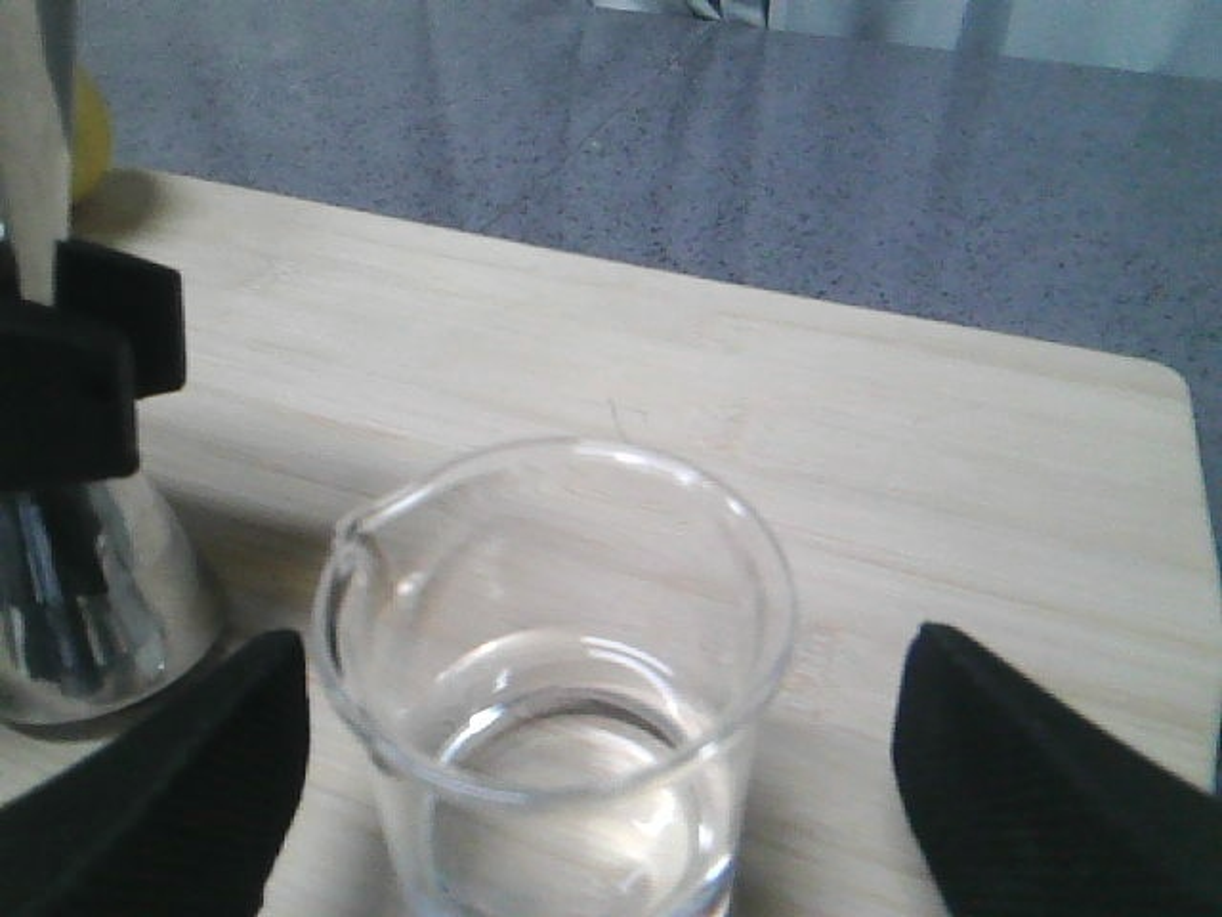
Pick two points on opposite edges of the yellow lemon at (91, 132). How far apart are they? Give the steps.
Actual span ≈ 3.2 cm
Opposite edges: (90, 192), (93, 83)
Apparent span = √((93 - 90)² + (192 - 83)²) = 109 px
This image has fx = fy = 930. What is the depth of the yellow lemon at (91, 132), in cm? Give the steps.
Distance from the camera = focal length · actual span / apparent span = 930 · 3.2 / 109 = 27.3 cm
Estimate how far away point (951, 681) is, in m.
0.097
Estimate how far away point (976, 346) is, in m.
0.240
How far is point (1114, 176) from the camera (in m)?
0.377
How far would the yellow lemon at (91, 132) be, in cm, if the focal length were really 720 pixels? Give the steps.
Distance from the camera = focal length · actual span / apparent span = 720 · 3.2 / 109 = 21.1 cm
